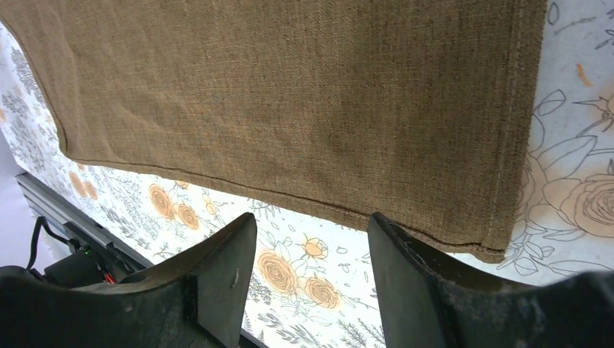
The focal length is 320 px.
[request] Which is farther from the spot the photo was taken from, the spot at x=373, y=78 or the spot at x=85, y=174? Answer in a sentence.
[reply] The spot at x=85, y=174 is further away.
[request] Checking: how far is the spot at x=182, y=136 from my camera right now? Tell me briefly.
[reply] Around 10 inches.
[request] What's the distance from my viewpoint to the spot at x=499, y=240? Tell me briefly.
[reply] 6 inches or so.
[request] What is the Euclidean distance between the spot at x=414, y=293 and the spot at x=499, y=240? Tell me briefly.
[reply] Roughly 3 inches.
[request] Tell me how far into the scene the spot at x=28, y=22 sits, measured from the camera. Tell me briefly.
[reply] Estimated at 13 inches.
[request] Which sits further from the lens, the spot at x=414, y=293 or the spot at x=7, y=131? Answer in a sentence.
[reply] It would be the spot at x=7, y=131.
